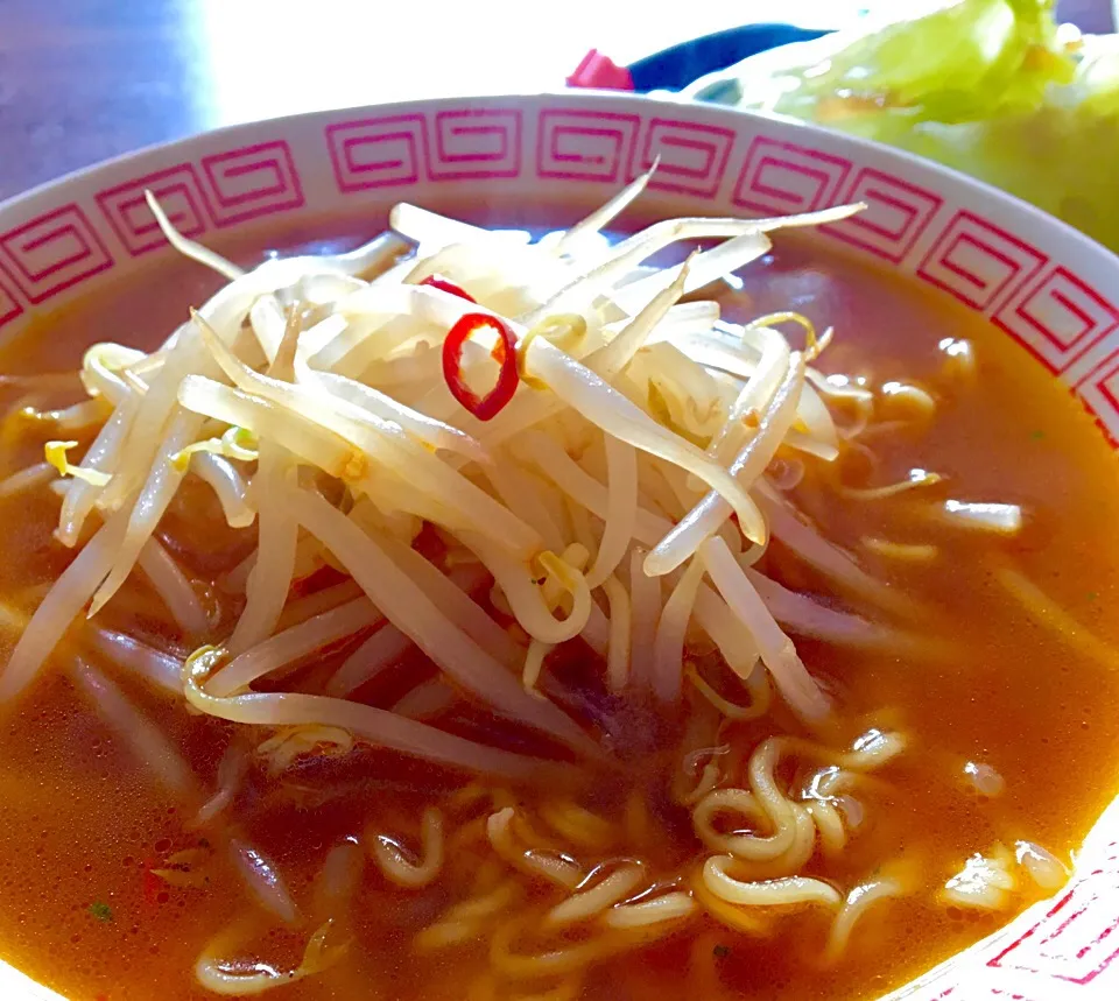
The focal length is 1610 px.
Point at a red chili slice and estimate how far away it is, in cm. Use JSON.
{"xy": [498, 356], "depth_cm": 20.9}
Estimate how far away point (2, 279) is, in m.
0.256
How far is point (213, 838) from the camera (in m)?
0.199
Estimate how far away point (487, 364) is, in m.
0.211
